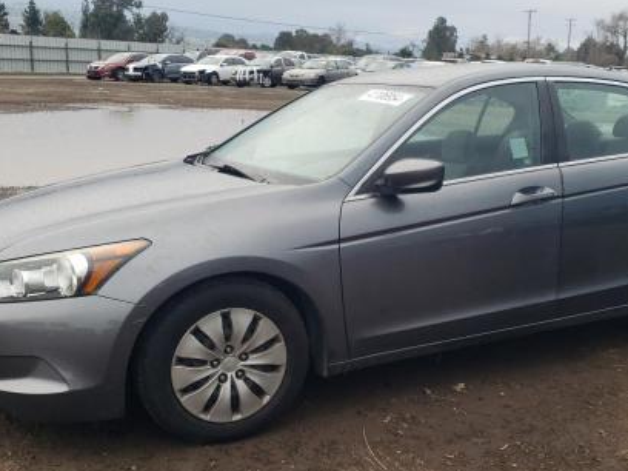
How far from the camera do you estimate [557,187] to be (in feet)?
14.2

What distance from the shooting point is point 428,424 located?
391cm

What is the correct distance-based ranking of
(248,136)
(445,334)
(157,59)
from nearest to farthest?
(445,334)
(248,136)
(157,59)

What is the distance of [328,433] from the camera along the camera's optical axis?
3.82 metres

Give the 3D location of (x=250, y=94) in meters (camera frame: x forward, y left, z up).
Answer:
(34.98, 2.57, 5.71)

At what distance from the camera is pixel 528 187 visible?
4.25 m

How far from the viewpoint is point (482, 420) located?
12.9 feet

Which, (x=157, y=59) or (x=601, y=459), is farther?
(x=157, y=59)

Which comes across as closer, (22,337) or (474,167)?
(22,337)

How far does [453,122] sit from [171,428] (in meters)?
1.99

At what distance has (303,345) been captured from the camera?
377cm

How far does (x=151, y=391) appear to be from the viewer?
11.5 feet

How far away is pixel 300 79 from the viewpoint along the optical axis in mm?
40316

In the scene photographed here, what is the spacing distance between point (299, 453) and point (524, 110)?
214 cm

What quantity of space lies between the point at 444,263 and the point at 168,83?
133 ft

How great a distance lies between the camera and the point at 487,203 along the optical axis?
413 centimetres

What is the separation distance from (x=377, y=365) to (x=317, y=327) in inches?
28.2

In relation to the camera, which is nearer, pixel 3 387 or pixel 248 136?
pixel 3 387

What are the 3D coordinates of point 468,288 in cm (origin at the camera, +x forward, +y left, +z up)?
(411, -76, -26)

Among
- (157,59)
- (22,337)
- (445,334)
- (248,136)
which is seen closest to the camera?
(22,337)

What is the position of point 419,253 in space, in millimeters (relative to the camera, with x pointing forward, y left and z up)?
(3953, -493, -82)

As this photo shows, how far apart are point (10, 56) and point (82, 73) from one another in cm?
448

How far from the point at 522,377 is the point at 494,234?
87 centimetres
